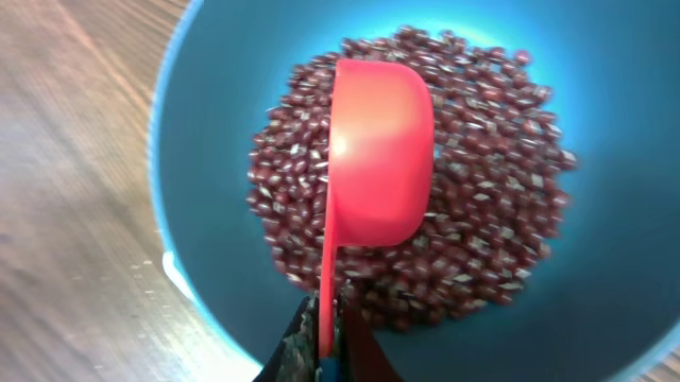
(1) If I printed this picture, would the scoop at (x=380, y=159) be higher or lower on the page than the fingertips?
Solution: higher
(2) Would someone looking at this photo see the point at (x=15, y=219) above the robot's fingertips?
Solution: yes
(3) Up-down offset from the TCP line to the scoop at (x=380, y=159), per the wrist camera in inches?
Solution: up: 1.6in
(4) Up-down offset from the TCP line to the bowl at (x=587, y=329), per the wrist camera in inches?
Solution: down: 0.2in
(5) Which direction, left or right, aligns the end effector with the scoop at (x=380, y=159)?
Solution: right
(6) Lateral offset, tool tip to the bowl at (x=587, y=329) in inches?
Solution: right: 2.8in
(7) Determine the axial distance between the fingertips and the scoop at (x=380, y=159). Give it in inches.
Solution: 0.6in
